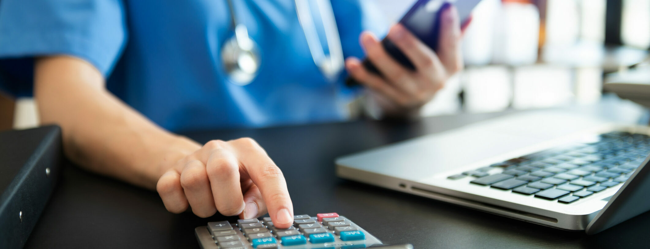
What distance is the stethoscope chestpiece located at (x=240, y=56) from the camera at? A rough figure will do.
About 56 centimetres.

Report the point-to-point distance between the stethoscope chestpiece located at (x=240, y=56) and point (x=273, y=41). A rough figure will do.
About 8 centimetres.

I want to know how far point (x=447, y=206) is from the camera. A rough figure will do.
About 29 centimetres.

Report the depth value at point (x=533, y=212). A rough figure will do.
About 25 centimetres.

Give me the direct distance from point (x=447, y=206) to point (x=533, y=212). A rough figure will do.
About 5 centimetres.

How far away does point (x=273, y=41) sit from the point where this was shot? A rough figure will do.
About 63 centimetres.

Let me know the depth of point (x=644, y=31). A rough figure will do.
About 61 centimetres.

